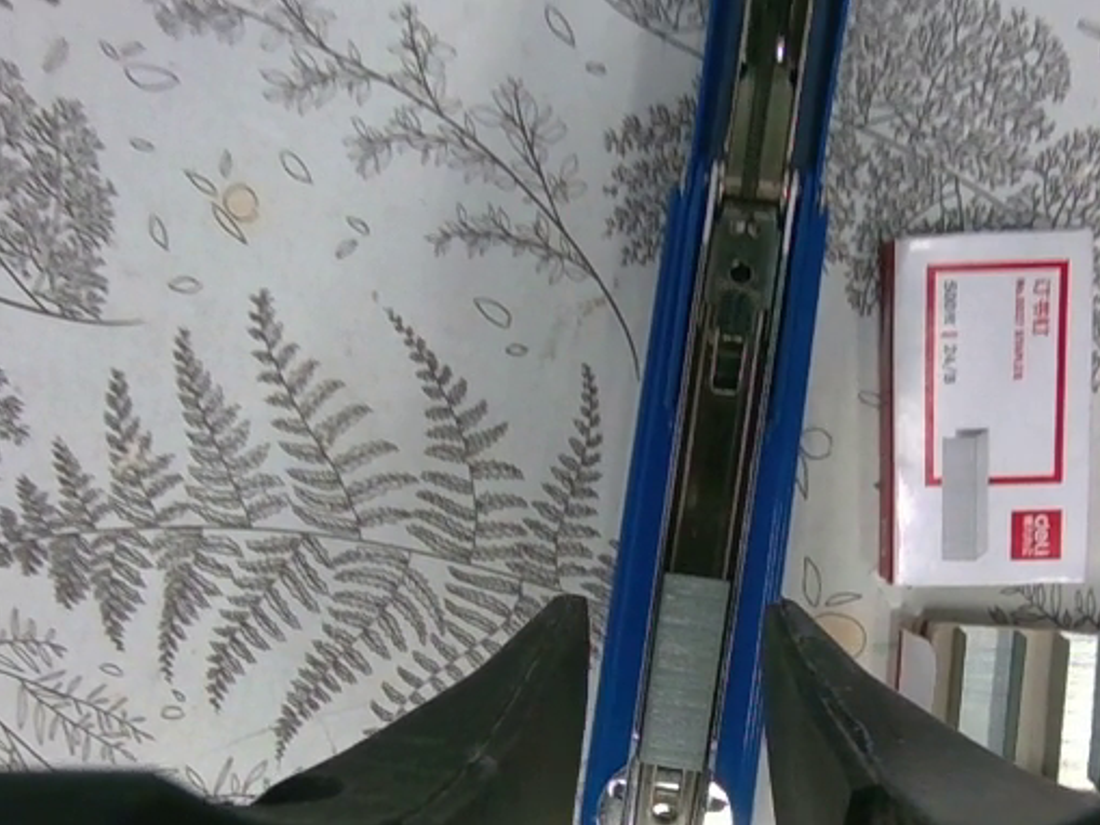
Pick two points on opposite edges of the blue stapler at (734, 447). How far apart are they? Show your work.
Actual size ~ 3.2 cm
Edge pixels: (637, 435), (795, 456)
Apparent size = sqrt((795 - 637)**2 + (456 - 435)**2) = 159 px
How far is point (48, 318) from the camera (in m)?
0.201
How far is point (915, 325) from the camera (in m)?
0.180
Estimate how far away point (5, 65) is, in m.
0.196
